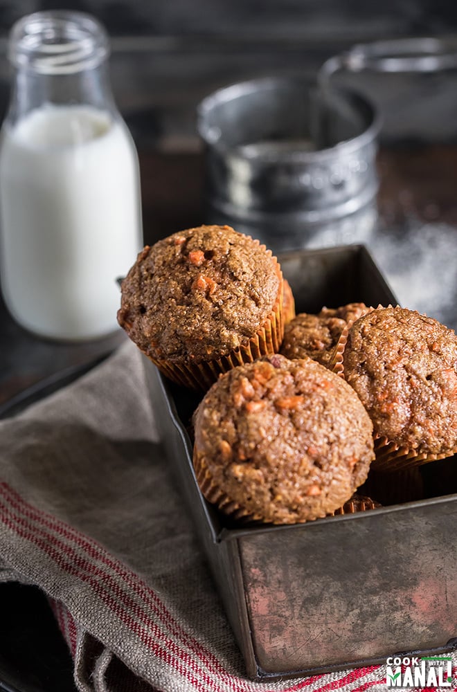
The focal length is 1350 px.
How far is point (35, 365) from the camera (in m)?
0.772
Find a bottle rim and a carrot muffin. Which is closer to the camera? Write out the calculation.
Bottle rim: pixel (57, 42), depth: about 72.0 cm
Carrot muffin: pixel (280, 441), depth: about 47.6 cm
Comparison: 47.6 < 72.0
Closer to the camera: carrot muffin
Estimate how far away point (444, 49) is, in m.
0.938
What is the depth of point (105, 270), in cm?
76.1
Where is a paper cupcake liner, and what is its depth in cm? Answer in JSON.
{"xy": [234, 357], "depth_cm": 52.4}
